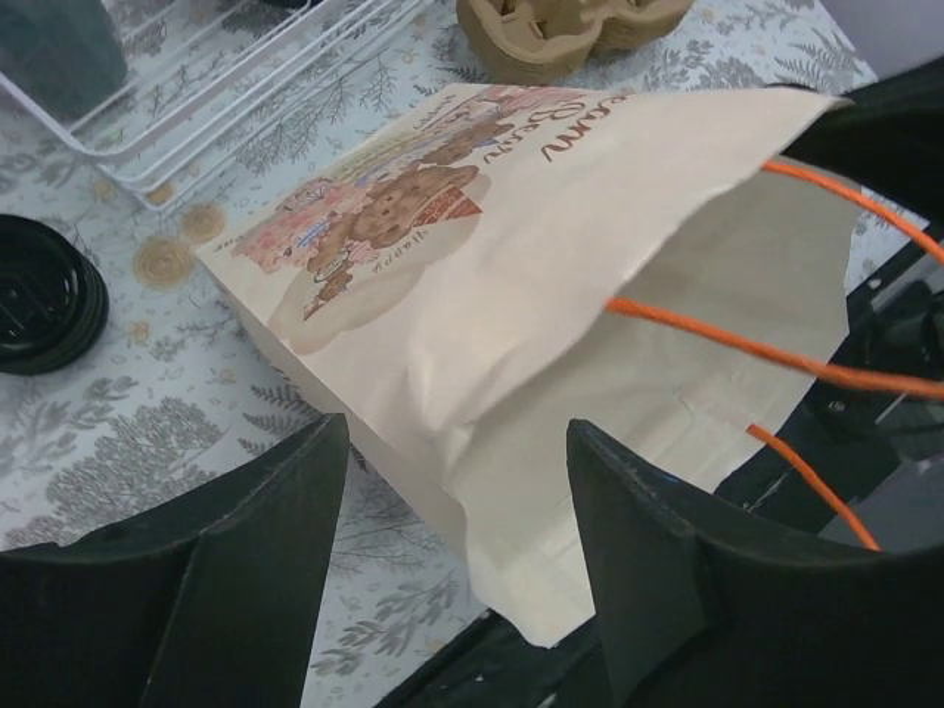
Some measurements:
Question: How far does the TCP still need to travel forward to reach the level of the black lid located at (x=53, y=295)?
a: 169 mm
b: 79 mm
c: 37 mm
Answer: a

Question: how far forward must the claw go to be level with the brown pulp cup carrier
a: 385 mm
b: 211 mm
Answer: a

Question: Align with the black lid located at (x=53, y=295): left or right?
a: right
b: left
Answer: b

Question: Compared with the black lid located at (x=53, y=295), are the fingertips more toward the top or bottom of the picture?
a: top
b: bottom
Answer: b

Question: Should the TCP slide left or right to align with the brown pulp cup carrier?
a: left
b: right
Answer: b

